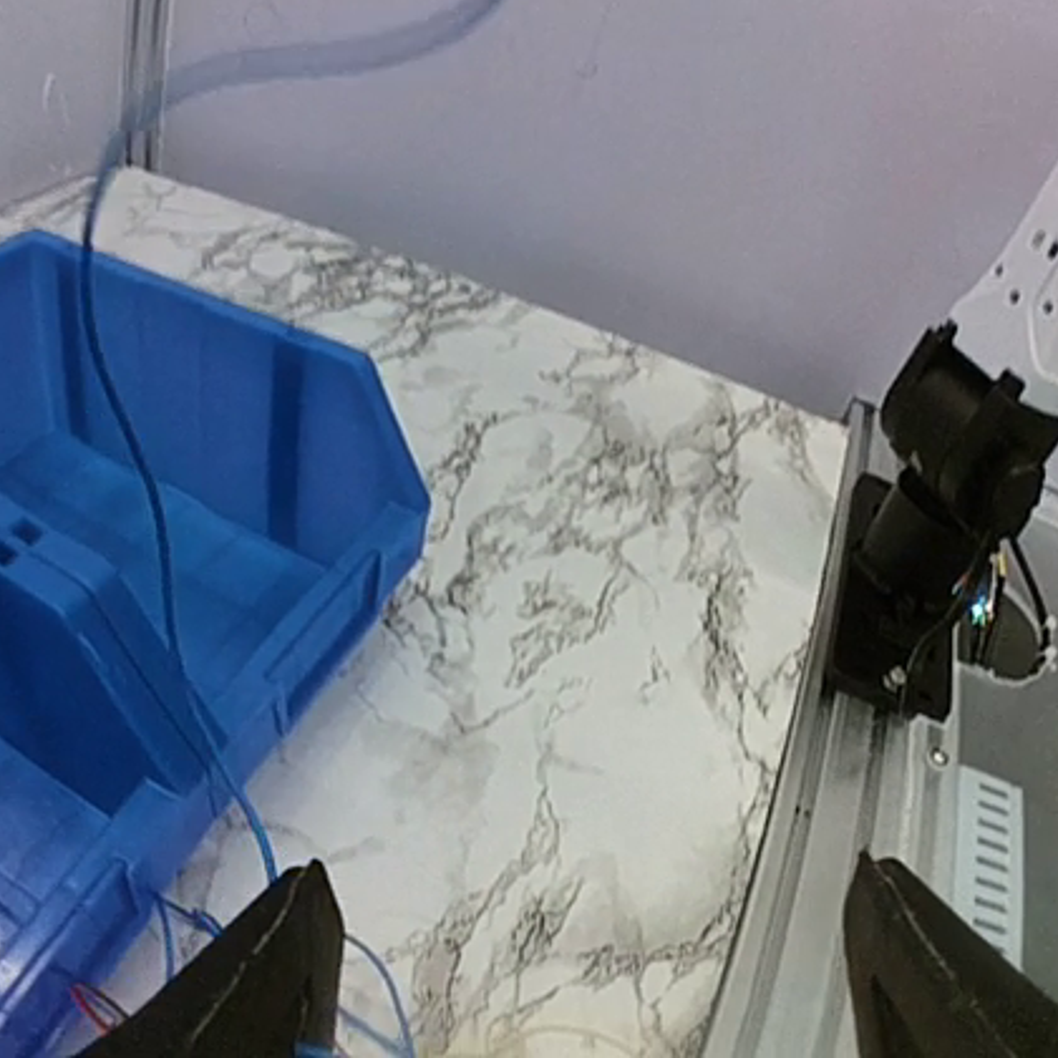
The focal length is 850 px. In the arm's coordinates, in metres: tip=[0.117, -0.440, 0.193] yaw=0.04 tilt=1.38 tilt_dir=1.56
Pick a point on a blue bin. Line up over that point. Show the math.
Blue bin: at (298, 502)
Where the gripper would land: below the image
Error right in the image: about -0.092 m
Error up in the image: about 0.236 m
Image right, in the arm's axes = (cos(yaw), sin(yaw)) = (cos(0.04), sin(0.04)) = (0.999, 0.040)
Image up, in the arm's axes = (-sin(yaw), cos(yaw)) = (-0.040, 0.999)
Move = error right * image right + error up * image up = -0.092 * (0.999, 0.040) + 0.236 * (-0.040, 0.999) = (-0.101, 0.232) m
Goal = tip + move = (0.117, -0.440) + (-0.101, 0.232) = (0.016, -0.208) m
Distance to move = sqrt((-0.101)^2 + 0.232^2) = 0.253 m
Lined up before the move (within 0.02 m)? 0.253 >= 0.02, so no
